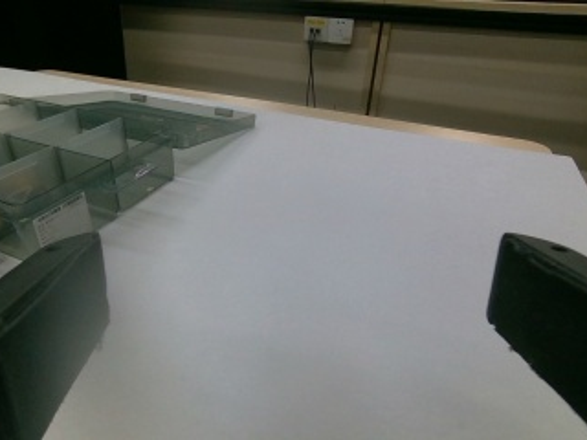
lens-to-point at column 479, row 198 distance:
302mm
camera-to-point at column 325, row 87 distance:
1559mm
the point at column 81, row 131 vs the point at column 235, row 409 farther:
the point at column 81, row 131
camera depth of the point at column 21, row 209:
186mm
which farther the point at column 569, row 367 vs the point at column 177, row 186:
the point at column 177, row 186
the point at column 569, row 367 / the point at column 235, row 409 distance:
117mm
